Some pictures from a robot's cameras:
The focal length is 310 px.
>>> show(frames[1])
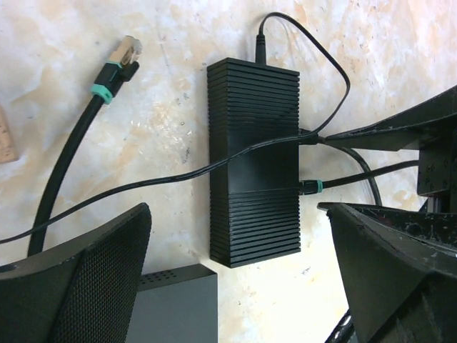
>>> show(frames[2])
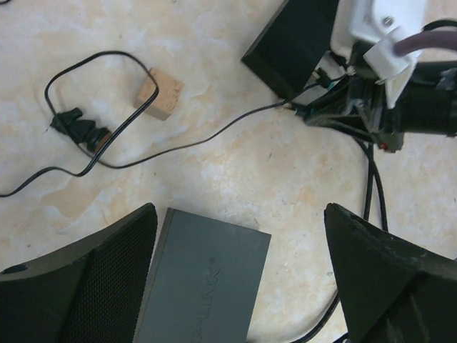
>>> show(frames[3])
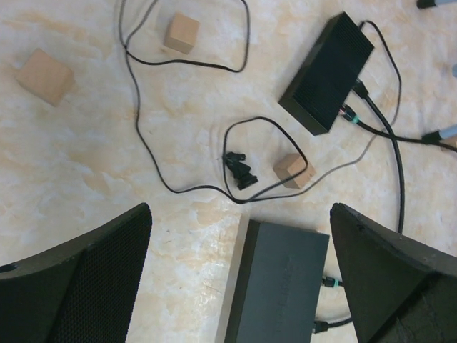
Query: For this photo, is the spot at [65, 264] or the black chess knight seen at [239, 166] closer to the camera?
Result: spot at [65, 264]
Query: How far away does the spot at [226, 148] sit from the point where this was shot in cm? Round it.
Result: 34
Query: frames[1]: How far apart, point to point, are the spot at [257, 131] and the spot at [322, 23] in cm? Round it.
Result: 15
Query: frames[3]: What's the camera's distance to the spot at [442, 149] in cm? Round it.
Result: 49
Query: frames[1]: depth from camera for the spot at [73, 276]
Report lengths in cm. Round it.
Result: 8
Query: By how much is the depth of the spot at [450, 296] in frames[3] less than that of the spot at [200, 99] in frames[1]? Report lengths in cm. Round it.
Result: 16
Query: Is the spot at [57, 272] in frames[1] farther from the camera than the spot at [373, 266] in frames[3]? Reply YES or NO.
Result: NO
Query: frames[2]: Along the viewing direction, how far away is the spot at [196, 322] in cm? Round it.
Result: 27
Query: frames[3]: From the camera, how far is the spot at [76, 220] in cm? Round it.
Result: 28
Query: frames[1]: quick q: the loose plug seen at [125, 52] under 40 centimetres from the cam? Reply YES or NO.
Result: YES
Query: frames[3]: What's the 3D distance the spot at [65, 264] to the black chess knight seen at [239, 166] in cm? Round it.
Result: 26
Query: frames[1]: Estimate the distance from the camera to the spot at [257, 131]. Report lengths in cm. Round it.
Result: 21
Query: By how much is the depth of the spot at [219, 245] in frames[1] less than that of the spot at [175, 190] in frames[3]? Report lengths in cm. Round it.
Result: 10
